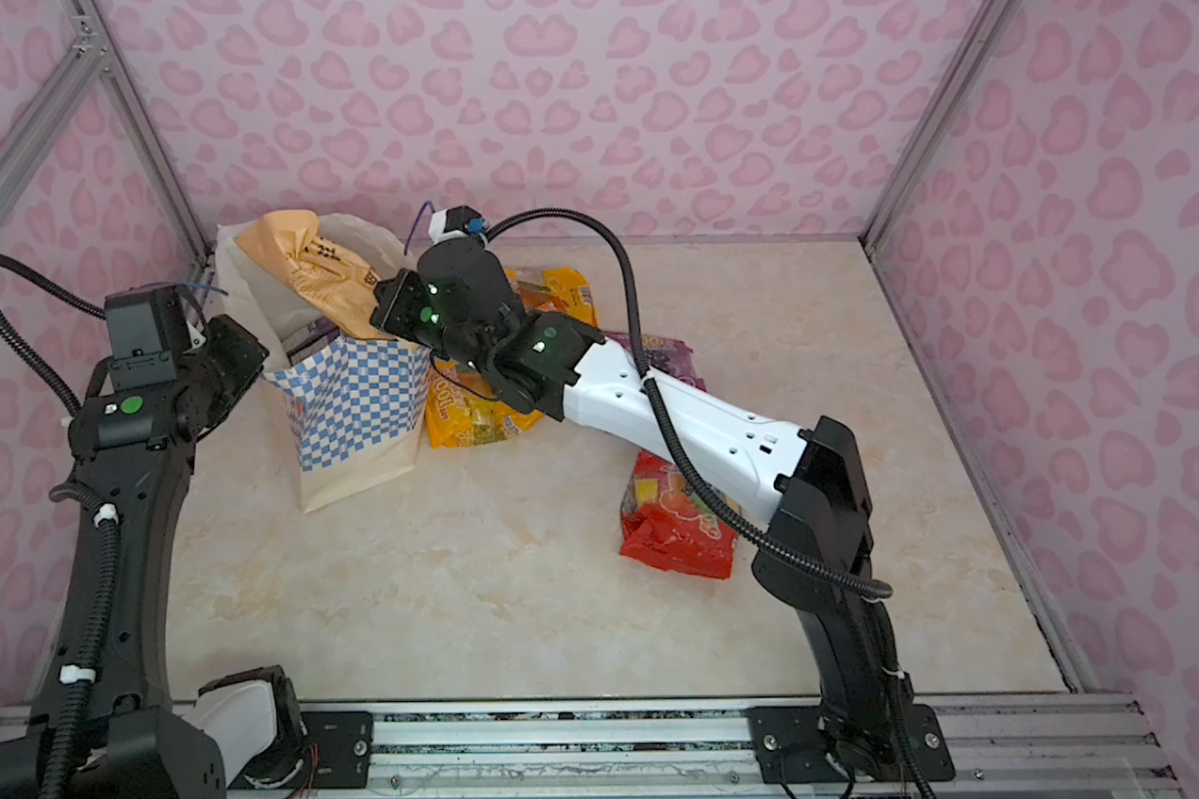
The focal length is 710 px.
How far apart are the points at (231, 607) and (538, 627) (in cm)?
36.8
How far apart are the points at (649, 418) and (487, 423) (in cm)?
45.0
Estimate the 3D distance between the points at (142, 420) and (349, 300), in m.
0.307
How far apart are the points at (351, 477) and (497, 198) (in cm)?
53.3
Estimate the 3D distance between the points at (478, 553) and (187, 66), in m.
0.776
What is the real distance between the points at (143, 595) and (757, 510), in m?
0.418
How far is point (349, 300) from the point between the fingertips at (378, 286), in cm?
4.0
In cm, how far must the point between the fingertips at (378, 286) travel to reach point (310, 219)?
10.2
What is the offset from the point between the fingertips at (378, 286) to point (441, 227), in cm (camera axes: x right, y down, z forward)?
7.5, -5.9, -6.0
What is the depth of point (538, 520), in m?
0.914
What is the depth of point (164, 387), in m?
0.537
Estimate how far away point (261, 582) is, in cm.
86.2
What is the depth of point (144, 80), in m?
1.012
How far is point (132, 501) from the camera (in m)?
0.473
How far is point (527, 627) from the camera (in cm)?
83.0
